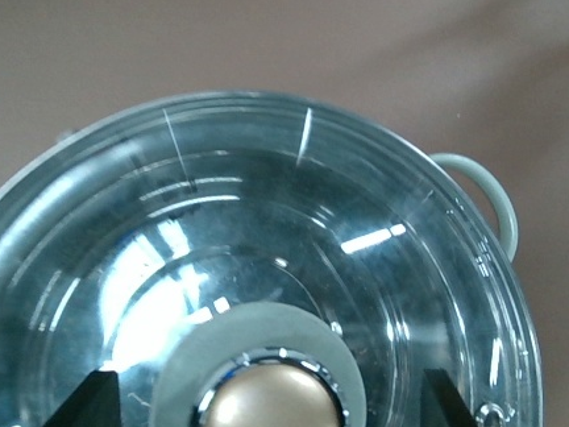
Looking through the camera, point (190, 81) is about 349 millimetres away.
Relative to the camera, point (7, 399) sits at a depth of 211 millimetres.
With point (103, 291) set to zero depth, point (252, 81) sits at 125 millimetres.
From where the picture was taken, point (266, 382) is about 151 millimetres away.
